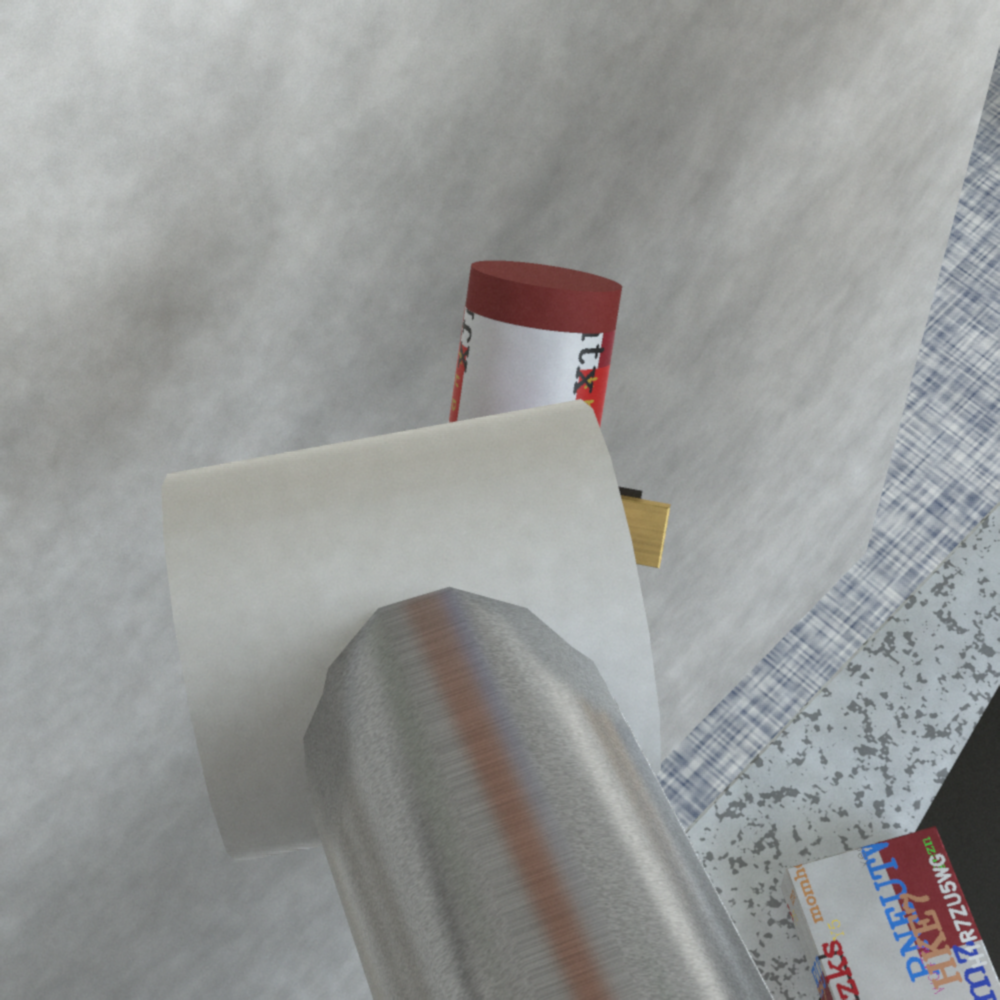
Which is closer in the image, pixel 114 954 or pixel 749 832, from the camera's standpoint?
pixel 749 832

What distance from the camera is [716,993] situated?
1.370 feet

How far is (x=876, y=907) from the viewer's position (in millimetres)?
928

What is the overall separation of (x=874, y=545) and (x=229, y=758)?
65.74 inches

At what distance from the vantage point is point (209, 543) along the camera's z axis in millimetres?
523

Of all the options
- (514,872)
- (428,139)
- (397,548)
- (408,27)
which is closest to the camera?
(514,872)

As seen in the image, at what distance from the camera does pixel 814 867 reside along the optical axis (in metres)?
0.939

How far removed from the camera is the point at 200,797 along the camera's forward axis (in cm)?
120.5

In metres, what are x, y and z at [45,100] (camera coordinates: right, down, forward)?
(-0.160, -0.141, 0.719)

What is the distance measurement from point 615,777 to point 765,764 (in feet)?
1.768

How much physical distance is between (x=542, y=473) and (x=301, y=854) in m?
0.913

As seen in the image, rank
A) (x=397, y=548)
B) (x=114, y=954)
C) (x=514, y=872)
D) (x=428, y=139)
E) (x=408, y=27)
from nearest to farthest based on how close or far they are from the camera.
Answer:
1. (x=514, y=872)
2. (x=397, y=548)
3. (x=408, y=27)
4. (x=428, y=139)
5. (x=114, y=954)

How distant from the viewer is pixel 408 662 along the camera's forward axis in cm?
49.8

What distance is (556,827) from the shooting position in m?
0.449

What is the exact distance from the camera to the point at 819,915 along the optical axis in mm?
928

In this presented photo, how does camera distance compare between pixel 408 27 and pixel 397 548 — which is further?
pixel 408 27

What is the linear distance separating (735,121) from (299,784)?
0.747 meters

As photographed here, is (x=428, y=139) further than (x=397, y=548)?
Yes

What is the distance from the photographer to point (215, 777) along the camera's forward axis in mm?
518

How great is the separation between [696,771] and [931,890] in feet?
3.535

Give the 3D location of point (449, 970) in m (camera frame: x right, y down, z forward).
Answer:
(-0.011, 0.100, 0.434)

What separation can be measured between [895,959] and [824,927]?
0.112ft

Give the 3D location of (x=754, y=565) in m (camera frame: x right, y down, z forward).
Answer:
(0.227, 0.058, 1.818)
